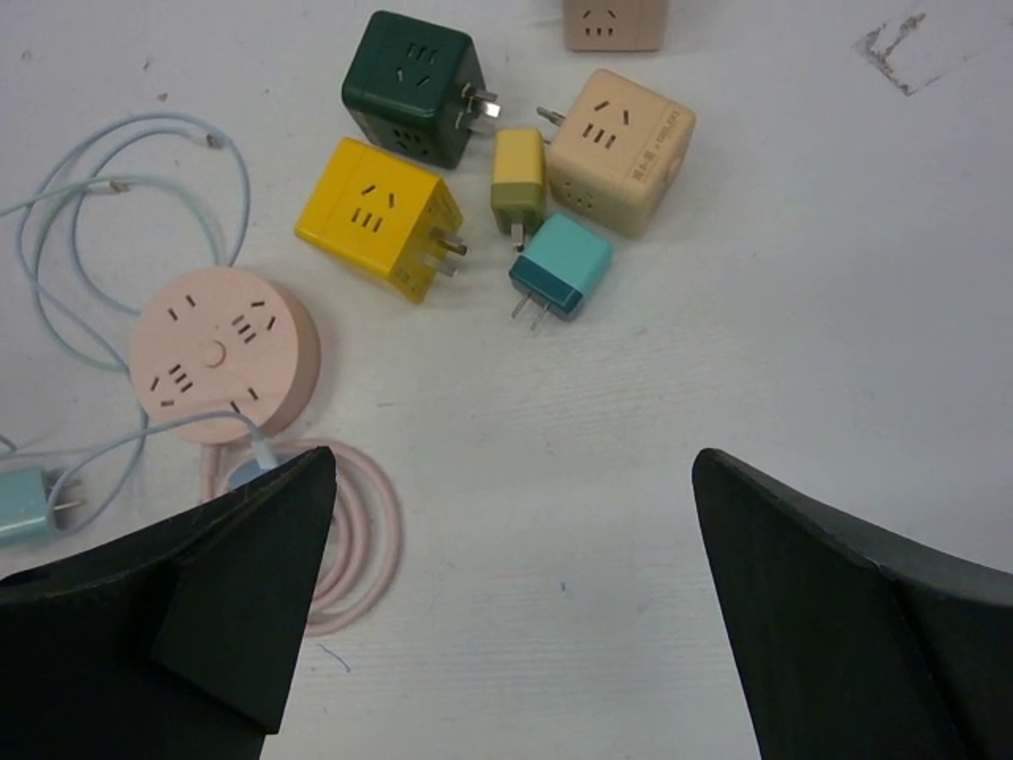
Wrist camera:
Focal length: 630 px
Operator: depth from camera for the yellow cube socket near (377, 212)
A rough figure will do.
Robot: 31 cm
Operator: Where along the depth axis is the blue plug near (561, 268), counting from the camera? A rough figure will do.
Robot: 33 cm
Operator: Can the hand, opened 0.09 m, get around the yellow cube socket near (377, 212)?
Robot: Yes
